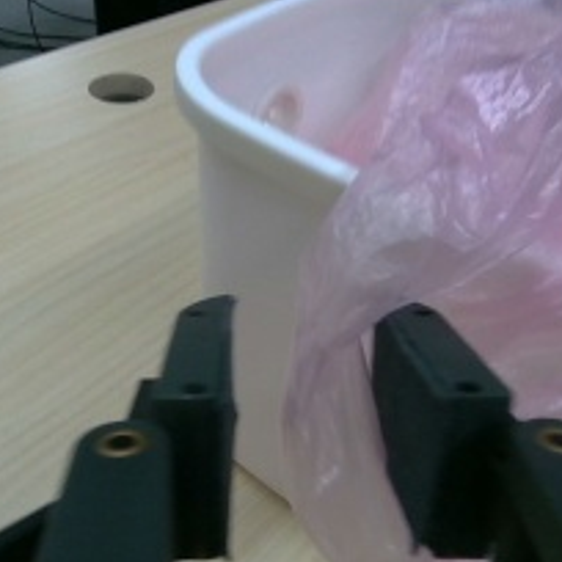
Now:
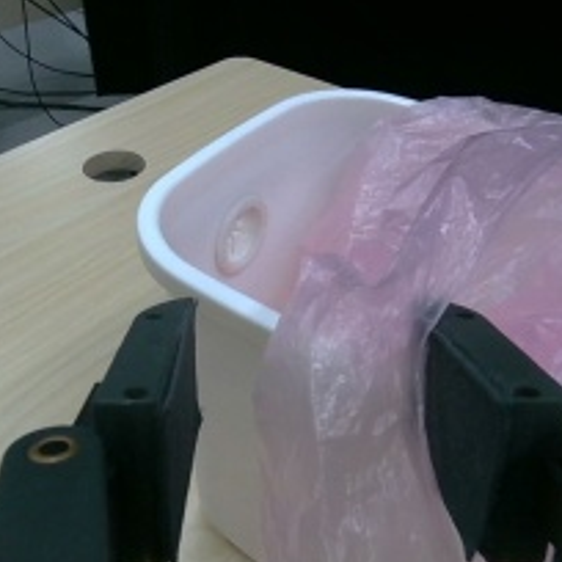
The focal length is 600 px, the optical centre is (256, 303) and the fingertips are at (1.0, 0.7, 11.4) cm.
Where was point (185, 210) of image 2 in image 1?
[227, 74]
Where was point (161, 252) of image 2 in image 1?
[202, 102]
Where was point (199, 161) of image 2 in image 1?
[241, 22]
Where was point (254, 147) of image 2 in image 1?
[295, 24]
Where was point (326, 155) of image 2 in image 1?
[365, 45]
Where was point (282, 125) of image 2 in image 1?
[324, 4]
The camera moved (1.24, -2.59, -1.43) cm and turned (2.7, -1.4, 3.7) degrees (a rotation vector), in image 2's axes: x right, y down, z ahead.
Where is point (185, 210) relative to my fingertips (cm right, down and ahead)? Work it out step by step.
Match in image 1: (227, 74)
Lens distortion: small
With the camera's turn undone = (227, 74) rotated by (-2.7, 1.4, -3.7) degrees = (228, 108)
Shift in y = 108 − 210 = -102 px
Pixels from centre = 108 − 303 = -195 px
Depth = (focal length × move down − pixels from centre × move ahead) ÷ shift = (600 × (-2.59) − (-195) × (-1.43)) ÷ (-102) = (-1554 − 278.85) ÷ (-102) = -1832.85 ÷ (-102) = 18.0 cm
Right of the camera = (x − centre x) × depth ÷ focal length = (185 − 256) × 18.0 ÷ 600 = -2.1 cm
Down from the camera = (y − centre y) × depth ÷ focal length = (210 − 303) × 18.0 ÷ 600 = -2.8 cm
From the fingertips = (right, down, depth) − fingertips = (-2.1, -2.8, 18.0) − (1.0, 0.7, 11.4) = (-3.1, -3.5, 6.6) cm
Between the fingers? no
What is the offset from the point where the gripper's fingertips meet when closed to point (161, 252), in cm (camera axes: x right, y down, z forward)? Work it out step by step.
Match in image 1: (202, 102)
Lens distortion: small
With the camera's turn undone = (202, 102) rotated by (-2.7, 1.4, -3.7) degrees = (206, 137)
Shift in y = 137 − 252 = -115 px
Pixels from centre = 137 − 303 = -166 px
Depth = (focal length × move down − pixels from centre × move ahead) ÷ shift = (600 × (-2.59) − (-166) × (-1.43)) ÷ (-115) = (-1554 − 237.38) ÷ (-115) = -1791.38 ÷ (-115) = 15.6 cm
Right of the camera = (x − centre x) × depth ÷ focal length = (161 − 256) × 15.6 ÷ 600 = -2.5 cm
Down from the camera = (y − centre y) × depth ÷ focal length = (252 − 303) × 15.6 ÷ 600 = -1.3 cm
From the fingertips = (right, down, depth) − fingertips = (-2.5, -1.3, 15.6) − (1.0, 0.7, 11.4) = (-3.5, -2.0, 4.2) cm
Between the fingers? no
